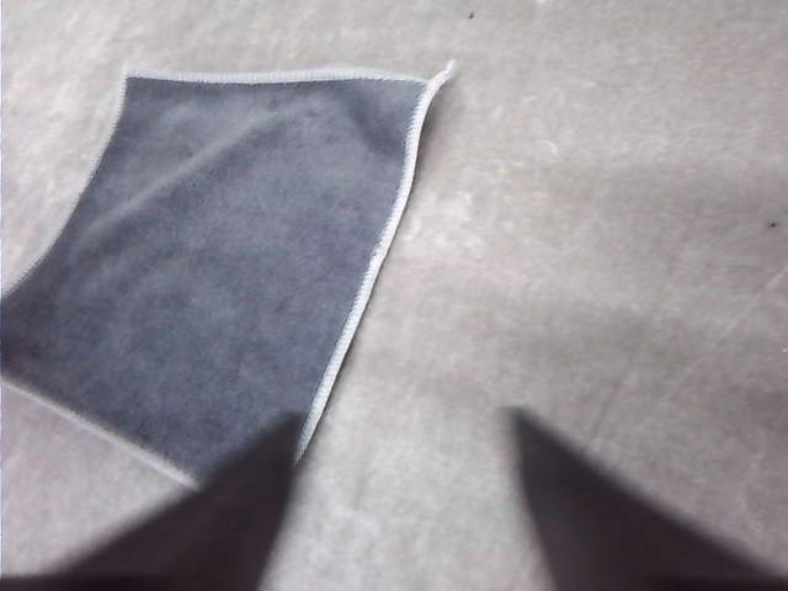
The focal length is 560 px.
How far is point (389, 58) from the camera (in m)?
0.320
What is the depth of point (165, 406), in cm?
29.2
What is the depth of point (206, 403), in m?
0.284
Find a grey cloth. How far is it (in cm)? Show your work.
Position in the image: (181, 314)
Edges: (116, 430), (300, 82)
Apparent span = √((300 − 116)² + (430 − 82)²) = 394 px
Actual span ≈ 22.6 cm
Depth = focal length × actual span / apparent span = 560 × 22.6 / 394 = 32.1 cm
